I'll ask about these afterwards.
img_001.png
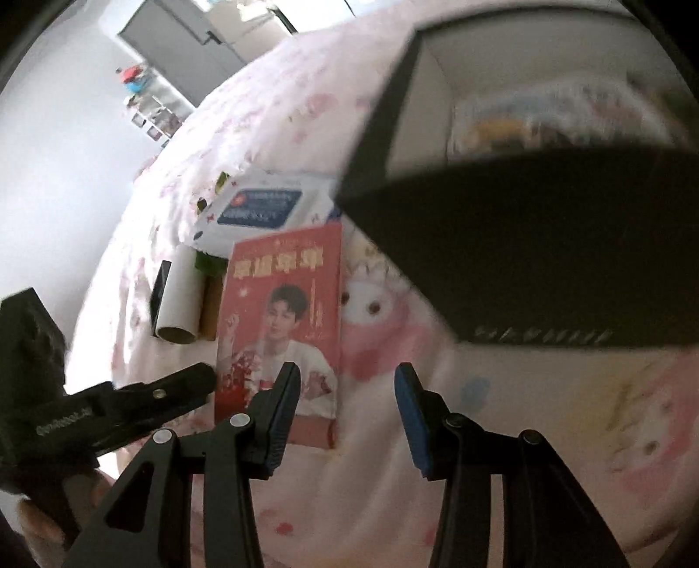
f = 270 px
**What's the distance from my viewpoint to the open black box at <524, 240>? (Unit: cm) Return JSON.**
{"value_cm": 5.6}

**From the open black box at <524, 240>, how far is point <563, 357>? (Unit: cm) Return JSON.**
{"value_cm": 8.8}

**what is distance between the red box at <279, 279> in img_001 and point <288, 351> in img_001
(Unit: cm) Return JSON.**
{"value_cm": 4.5}

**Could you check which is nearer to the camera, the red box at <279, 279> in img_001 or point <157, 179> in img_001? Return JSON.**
{"value": "red box at <279, 279> in img_001"}

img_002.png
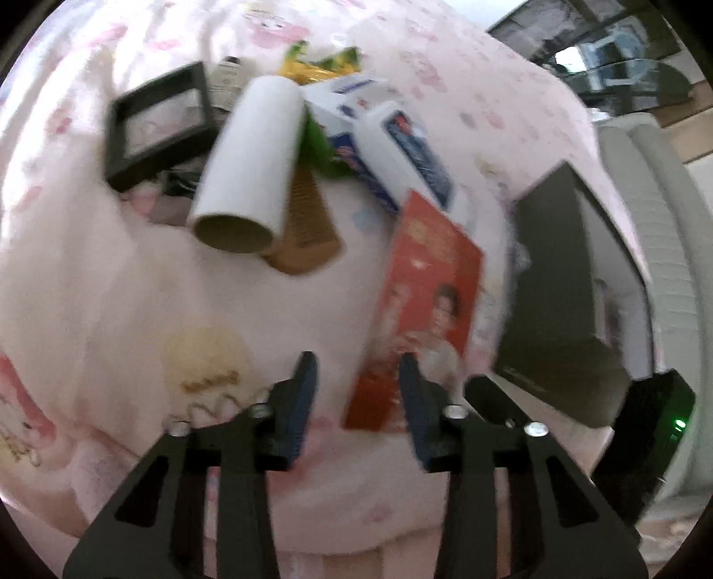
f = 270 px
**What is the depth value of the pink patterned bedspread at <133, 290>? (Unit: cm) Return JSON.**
{"value_cm": 9.0}

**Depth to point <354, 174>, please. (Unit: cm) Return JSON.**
{"value_cm": 16.8}

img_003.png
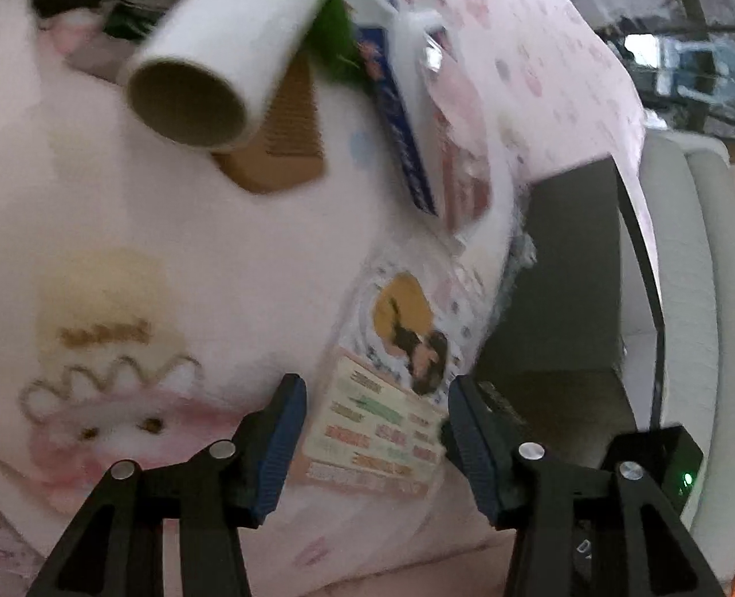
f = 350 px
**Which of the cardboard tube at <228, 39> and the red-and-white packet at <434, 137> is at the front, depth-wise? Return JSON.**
{"value": "cardboard tube"}

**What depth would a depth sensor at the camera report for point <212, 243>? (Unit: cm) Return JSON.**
{"value_cm": 10.2}

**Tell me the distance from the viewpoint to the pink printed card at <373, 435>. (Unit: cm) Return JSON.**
{"value_cm": 15.1}

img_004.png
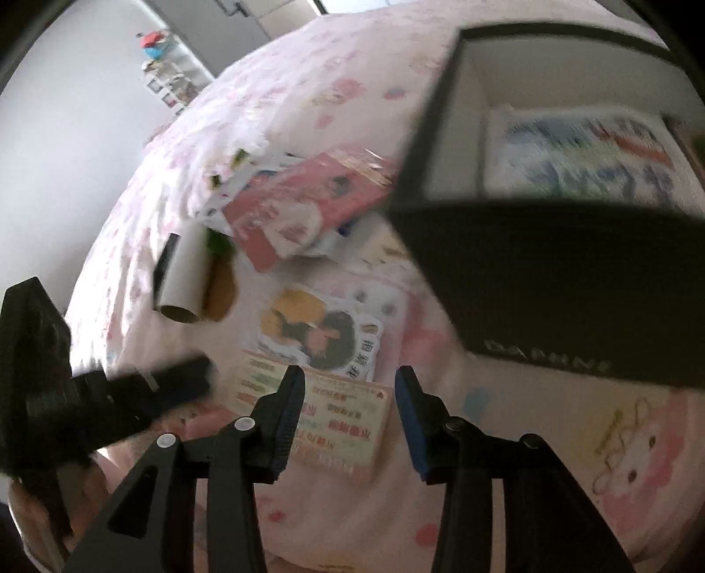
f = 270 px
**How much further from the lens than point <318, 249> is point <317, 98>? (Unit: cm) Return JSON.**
{"value_cm": 15.9}

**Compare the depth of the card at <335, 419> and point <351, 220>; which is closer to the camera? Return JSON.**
{"value": "card at <335, 419>"}

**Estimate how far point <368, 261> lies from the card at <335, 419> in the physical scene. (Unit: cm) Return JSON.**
{"value_cm": 11.3}

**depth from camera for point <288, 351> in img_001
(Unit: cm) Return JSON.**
{"value_cm": 15.2}

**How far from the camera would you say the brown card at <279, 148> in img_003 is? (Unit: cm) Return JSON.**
{"value_cm": 11.7}

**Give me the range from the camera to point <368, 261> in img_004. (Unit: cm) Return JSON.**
{"value_cm": 19.8}

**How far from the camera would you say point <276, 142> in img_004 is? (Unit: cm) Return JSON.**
{"value_cm": 33.7}

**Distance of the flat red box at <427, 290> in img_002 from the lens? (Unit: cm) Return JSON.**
{"value_cm": 15.3}

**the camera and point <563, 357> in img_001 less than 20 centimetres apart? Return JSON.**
{"value": true}

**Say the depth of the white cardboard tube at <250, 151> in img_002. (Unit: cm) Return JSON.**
{"value_cm": 10.2}

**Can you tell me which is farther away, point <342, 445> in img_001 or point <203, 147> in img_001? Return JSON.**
{"value": "point <203, 147> in img_001"}

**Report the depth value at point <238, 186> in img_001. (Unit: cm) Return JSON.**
{"value_cm": 23.3}

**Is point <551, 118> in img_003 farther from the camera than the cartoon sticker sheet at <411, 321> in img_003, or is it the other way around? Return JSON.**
{"value": "point <551, 118> in img_003"}

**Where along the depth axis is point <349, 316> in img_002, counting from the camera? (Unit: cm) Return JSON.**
{"value_cm": 14.7}

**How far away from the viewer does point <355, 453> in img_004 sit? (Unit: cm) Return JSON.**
{"value_cm": 15.1}

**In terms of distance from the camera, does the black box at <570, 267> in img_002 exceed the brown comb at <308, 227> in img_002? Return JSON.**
{"value": true}

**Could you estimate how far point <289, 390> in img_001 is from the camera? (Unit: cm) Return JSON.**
{"value_cm": 9.7}

